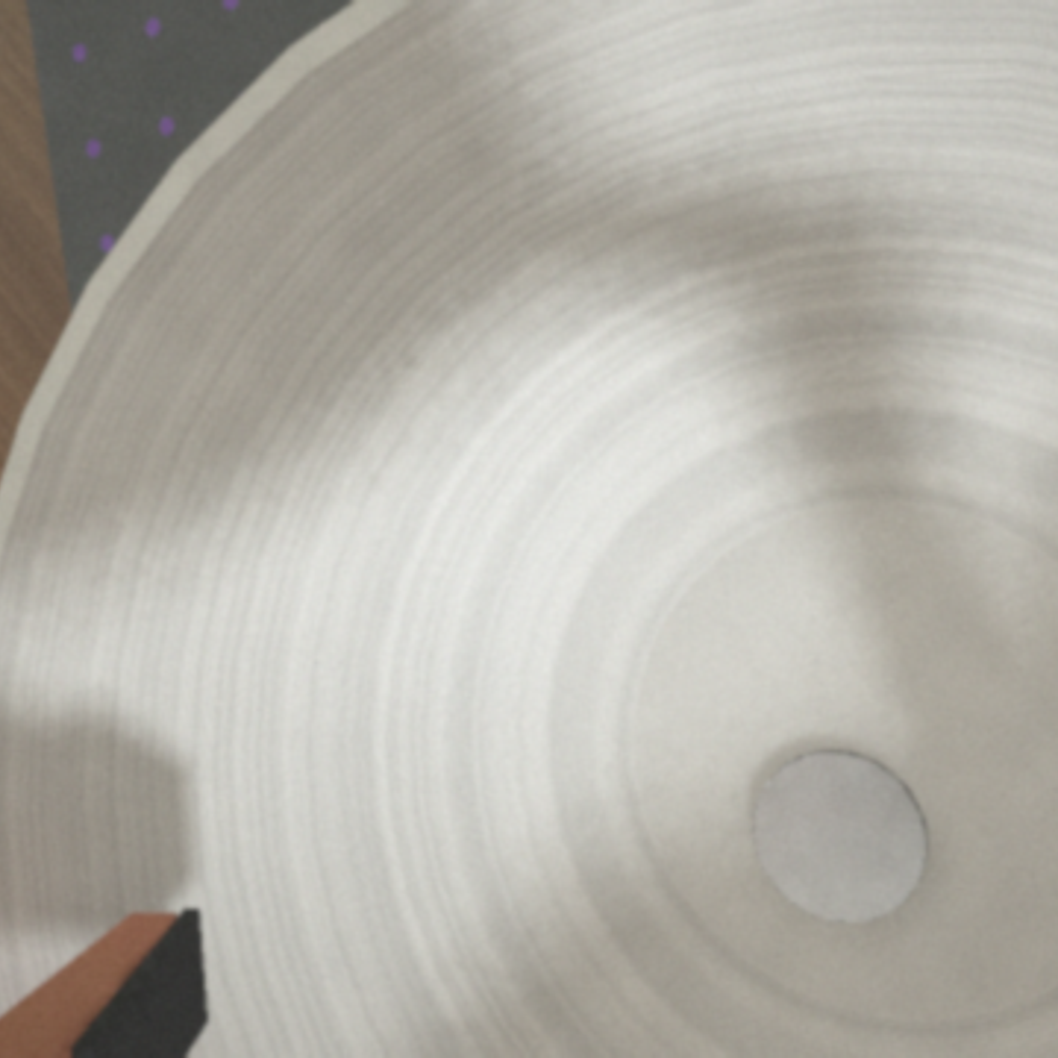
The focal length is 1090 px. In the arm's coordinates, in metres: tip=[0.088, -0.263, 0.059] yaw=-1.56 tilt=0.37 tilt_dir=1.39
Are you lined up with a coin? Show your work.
Coin: pixel (841, 836)
Spot straight below the gripper: (721, 850)
Gap right in the picture ~ 0.019 m
Gap up in the picture ~ 0.005 m
Picture right, in the arm's axes = (cos(yaw), sin(yaw)) = (cos(-1.56), sin(-1.56)) = (0.011, -1.000)
Picture up, in the arm's axes = (-sin(yaw), cos(yaw)) = (1.000, 0.011)
Move = gap right * picture right + gap up * picture up = 0.019 * (0.011, -1.000) + 0.005 * (1.000, 0.011) = (0.005, -0.019) m
Goal = tip + move = (0.088, -0.263) + (0.005, -0.019) = (0.093, -0.282) m
Distance to move = sqrt(0.005**2 + (-0.019)**2) = 0.01965 m
Lined up (within 0.02 m)? 0.01965 < 0.02, so yes
